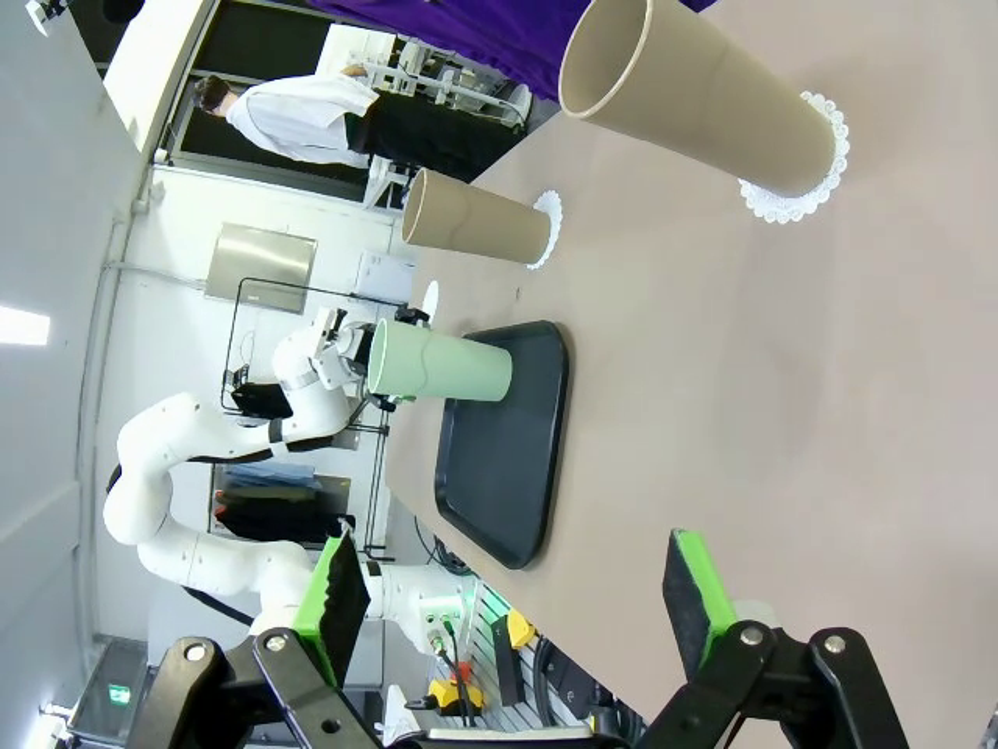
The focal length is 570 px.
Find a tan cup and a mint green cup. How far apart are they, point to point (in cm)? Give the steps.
Tan cup: pixel (649, 70), depth: about 22.5 cm
Mint green cup: pixel (414, 359), depth: about 61.0 cm
Gap in the image plane: about 20.3 cm
Depth gap = 61.0 - 22.5 = 38.5 cm
Distance = sqrt(gap in the image plane^2 + depth gap^2) = sqrt(20.3^2 + 38.5^2) = 43.5 cm
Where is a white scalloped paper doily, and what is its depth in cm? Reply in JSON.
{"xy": [777, 209], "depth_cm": 33.0}
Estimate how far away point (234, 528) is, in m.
3.885
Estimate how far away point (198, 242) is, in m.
3.926
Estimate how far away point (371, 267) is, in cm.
446.0
